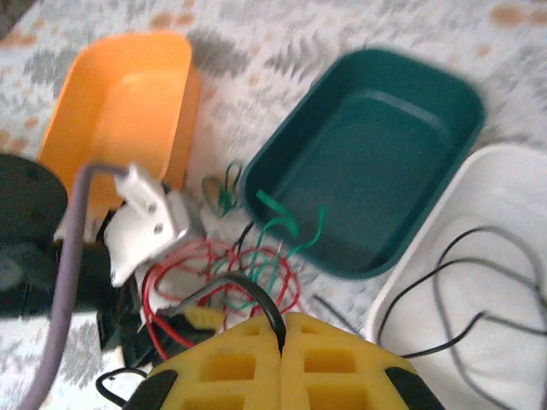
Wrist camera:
Length of the straight line joining the point at (17, 69) and the white tray located at (496, 342)? Round it. Use a full sentence.
Answer: The real-world distance between the point at (17, 69) and the white tray located at (496, 342) is approximately 29 inches.
Please compare the white tray located at (496, 342) and the point at (380, 19) and say which is nearer to the camera. Use a full sentence.
Answer: Looking at the white tray located at (496, 342) and the point at (380, 19), the camera sits closer to the white tray located at (496, 342).
Which one is closer up, the point at (514, 278) or the point at (385, 69)? Use a full sentence.
Answer: Looking at the point at (514, 278) and the point at (385, 69), what sits nearer the lens is the point at (514, 278).
